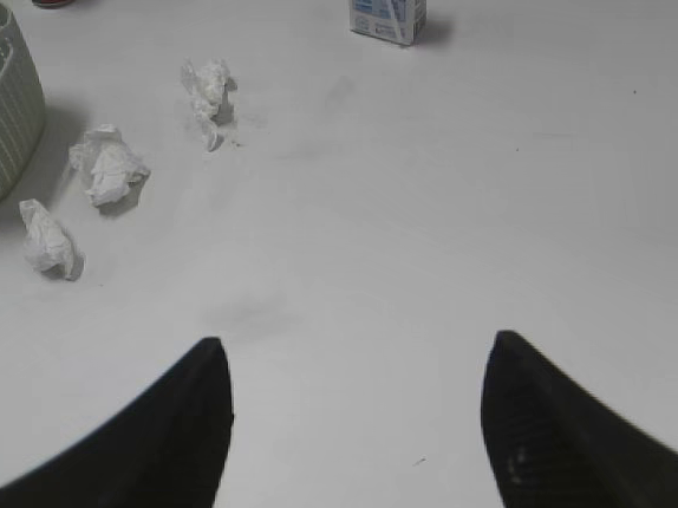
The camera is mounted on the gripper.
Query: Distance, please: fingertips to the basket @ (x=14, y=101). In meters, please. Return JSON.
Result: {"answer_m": 0.426}
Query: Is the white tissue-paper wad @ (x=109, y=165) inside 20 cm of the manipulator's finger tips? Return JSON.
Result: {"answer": false}
